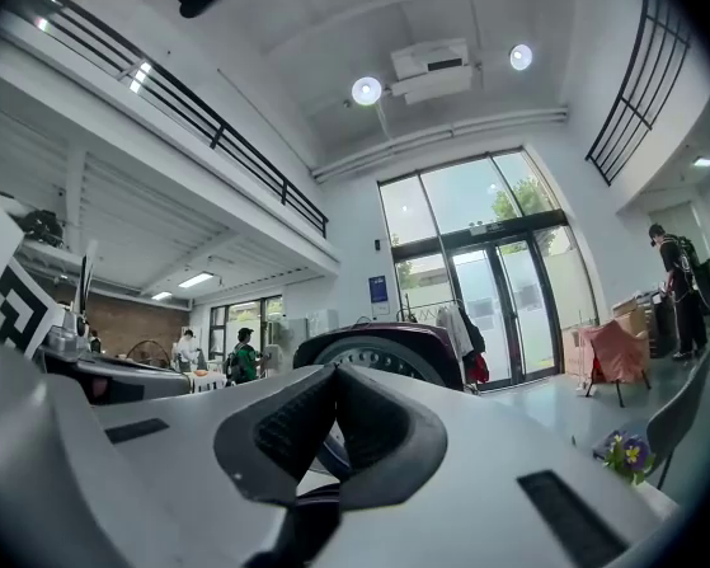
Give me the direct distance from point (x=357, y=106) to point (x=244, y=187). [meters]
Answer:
Close to 3.545 m.
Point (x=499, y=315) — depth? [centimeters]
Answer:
About 277.3 cm.
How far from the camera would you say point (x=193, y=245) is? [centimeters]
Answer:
Looks like 239.5 cm.
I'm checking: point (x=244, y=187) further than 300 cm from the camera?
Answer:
no
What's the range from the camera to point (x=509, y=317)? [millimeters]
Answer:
Its depth is about 2699 mm.
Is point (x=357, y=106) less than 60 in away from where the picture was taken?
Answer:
no
